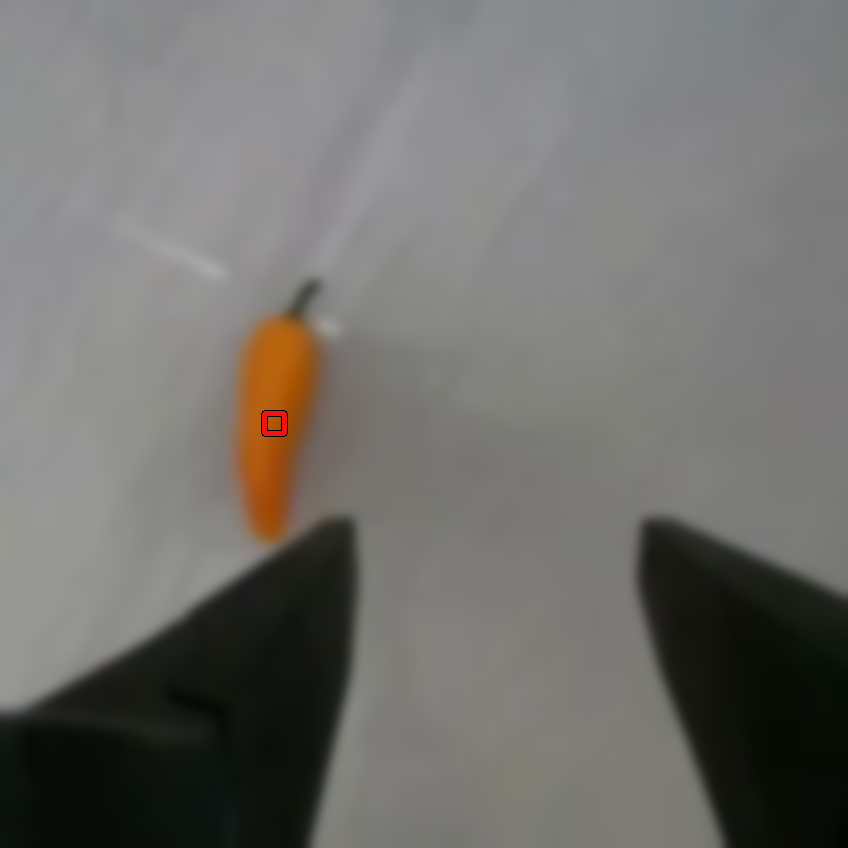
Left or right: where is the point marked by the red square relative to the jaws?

Left.

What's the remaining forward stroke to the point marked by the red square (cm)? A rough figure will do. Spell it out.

Eight centimetres.

